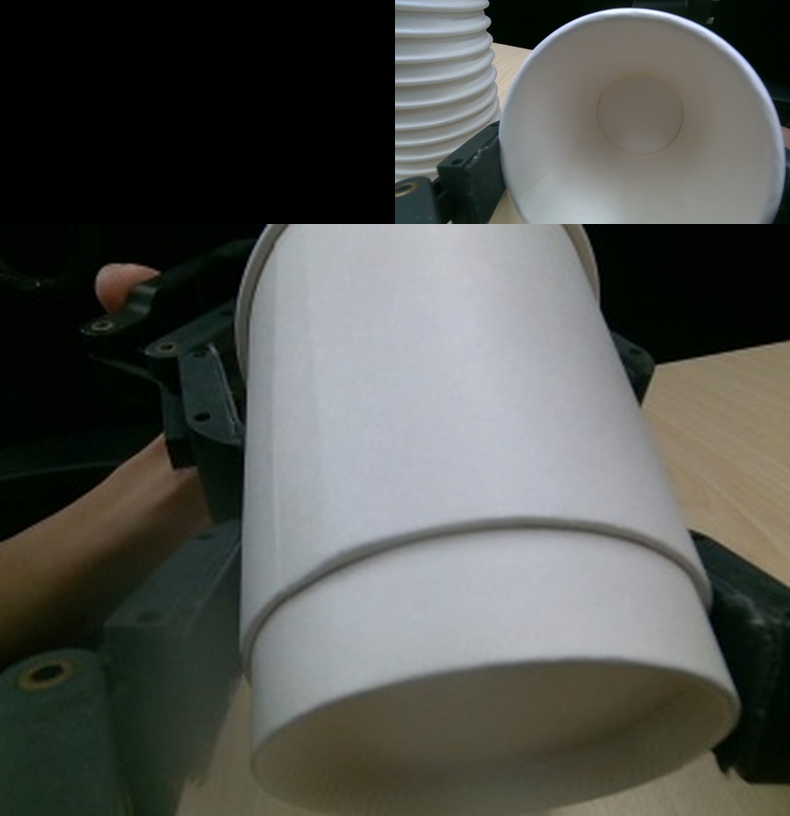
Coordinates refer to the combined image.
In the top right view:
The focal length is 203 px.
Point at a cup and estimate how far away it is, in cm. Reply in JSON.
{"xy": [639, 112], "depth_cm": 11.8}
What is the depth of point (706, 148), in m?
0.087
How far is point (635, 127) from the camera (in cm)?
12.2
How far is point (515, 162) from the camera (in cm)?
7.9
